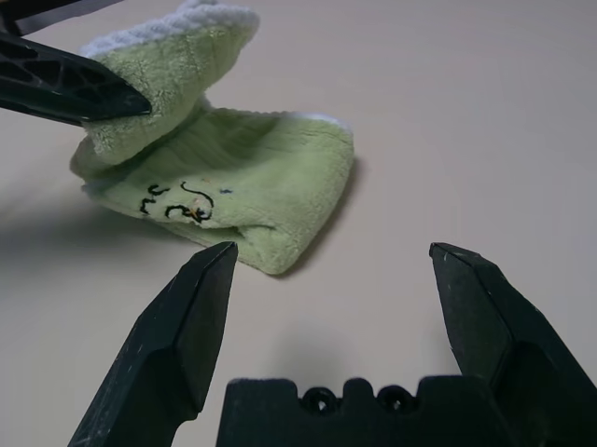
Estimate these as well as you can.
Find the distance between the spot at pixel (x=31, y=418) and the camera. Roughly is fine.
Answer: 16 cm.
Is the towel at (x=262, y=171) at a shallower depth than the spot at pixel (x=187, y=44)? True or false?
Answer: False.
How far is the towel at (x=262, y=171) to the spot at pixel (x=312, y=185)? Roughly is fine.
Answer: 3 cm.
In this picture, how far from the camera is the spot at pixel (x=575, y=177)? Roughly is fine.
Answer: 25 cm.
